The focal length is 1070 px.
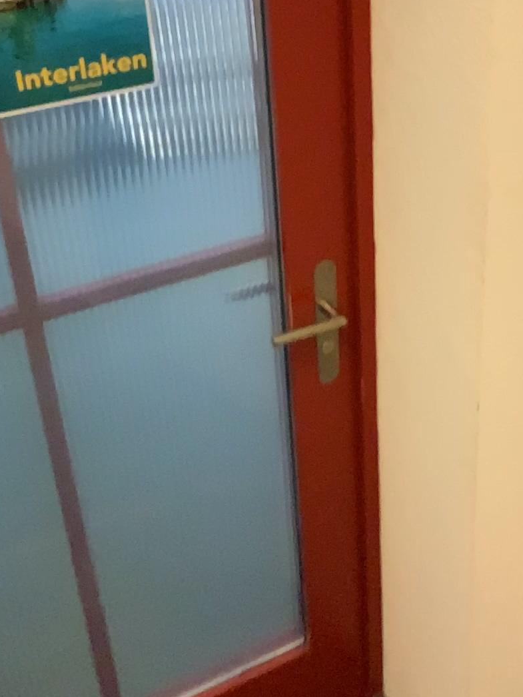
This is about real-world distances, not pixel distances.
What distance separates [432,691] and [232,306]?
0.81m

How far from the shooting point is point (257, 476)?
189cm

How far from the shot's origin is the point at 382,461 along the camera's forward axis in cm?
185

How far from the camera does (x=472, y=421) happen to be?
153 centimetres

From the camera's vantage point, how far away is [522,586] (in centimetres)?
174

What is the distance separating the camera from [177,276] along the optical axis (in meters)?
1.62

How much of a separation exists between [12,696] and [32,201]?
1.16 m

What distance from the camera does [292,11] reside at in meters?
1.41

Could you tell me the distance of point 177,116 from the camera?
9.03ft

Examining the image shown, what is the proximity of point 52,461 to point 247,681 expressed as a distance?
64 centimetres

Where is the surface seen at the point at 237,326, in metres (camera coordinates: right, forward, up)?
(-0.04, 1.70, 0.04)

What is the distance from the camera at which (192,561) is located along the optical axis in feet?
6.20

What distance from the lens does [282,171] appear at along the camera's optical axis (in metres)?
1.53

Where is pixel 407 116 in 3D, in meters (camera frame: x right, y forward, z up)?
(0.19, 1.40, 0.31)

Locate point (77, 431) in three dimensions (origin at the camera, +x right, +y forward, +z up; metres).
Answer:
(-0.28, 1.69, -0.12)
